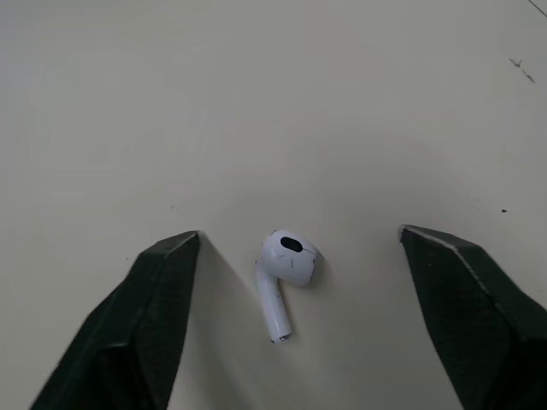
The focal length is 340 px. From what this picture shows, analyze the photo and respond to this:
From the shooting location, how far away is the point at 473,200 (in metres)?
0.108

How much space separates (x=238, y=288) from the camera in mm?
101

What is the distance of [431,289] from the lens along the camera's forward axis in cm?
8.2

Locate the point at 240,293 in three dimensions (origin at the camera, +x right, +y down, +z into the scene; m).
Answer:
(-0.010, 0.026, 0.100)

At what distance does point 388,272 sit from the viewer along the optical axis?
0.101m

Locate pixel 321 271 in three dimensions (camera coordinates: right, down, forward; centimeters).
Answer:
(1.4, 1.9, 10.1)

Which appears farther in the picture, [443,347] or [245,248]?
[245,248]

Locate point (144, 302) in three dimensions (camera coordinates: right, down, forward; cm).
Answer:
(-2.5, 1.8, 6.3)

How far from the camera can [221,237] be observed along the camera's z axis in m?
0.105

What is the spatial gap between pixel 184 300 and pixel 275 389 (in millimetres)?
38

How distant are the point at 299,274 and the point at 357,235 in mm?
23

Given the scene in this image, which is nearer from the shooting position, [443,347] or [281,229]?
[443,347]

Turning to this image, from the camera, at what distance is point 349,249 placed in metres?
0.103

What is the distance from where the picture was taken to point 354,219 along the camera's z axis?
0.343 ft

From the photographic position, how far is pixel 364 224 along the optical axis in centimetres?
10.4

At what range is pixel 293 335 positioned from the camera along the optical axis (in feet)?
0.320

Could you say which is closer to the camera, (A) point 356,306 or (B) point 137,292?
(B) point 137,292

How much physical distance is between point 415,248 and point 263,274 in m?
0.044

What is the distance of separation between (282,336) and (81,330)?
0.174 ft
